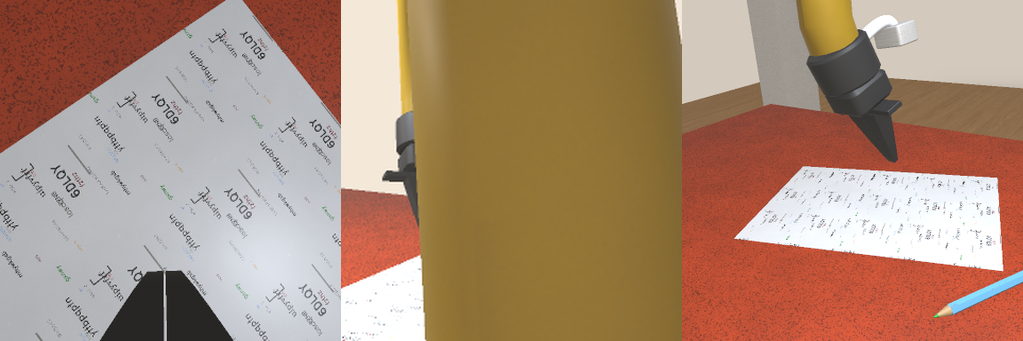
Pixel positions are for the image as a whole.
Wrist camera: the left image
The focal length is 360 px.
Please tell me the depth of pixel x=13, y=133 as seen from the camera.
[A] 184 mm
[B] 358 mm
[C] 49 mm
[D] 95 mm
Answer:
A
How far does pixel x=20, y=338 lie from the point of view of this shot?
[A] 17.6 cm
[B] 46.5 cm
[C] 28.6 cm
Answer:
A
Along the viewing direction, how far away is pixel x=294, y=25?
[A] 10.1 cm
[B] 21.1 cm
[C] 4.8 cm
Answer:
B
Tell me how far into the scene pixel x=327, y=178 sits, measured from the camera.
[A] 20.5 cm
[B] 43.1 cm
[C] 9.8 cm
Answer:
A
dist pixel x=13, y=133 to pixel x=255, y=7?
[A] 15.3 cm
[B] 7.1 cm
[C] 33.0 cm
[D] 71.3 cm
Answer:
A
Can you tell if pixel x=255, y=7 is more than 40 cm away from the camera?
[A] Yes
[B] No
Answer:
B
